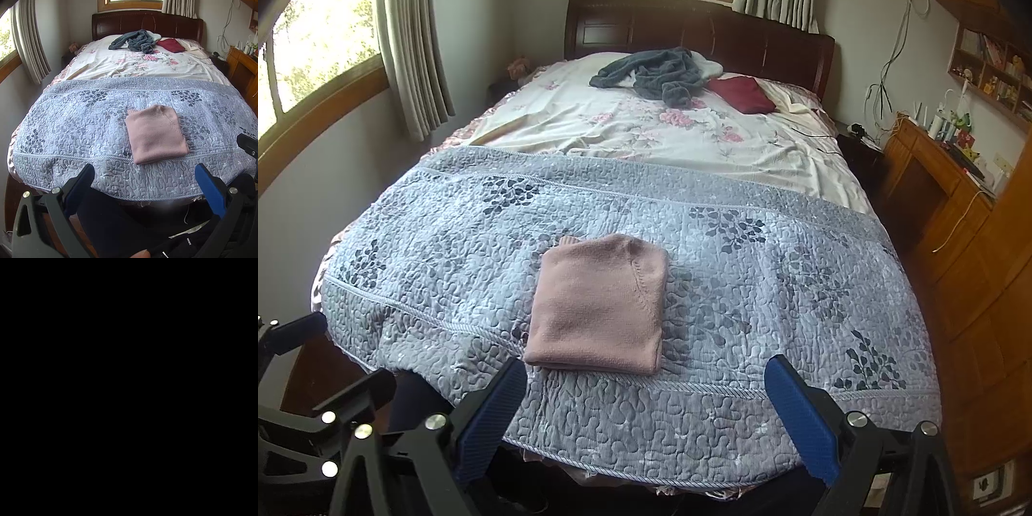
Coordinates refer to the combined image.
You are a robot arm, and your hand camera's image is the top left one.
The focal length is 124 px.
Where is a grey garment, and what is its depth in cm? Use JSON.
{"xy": [136, 41], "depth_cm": 117.6}
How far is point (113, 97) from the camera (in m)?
0.702
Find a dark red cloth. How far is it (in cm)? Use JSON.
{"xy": [171, 45], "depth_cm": 124.7}
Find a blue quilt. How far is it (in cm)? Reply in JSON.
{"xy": [74, 124], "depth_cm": 54.2}
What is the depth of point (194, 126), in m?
0.572
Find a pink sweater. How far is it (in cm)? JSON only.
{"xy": [156, 134], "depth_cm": 48.4}
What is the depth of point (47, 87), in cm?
75.4
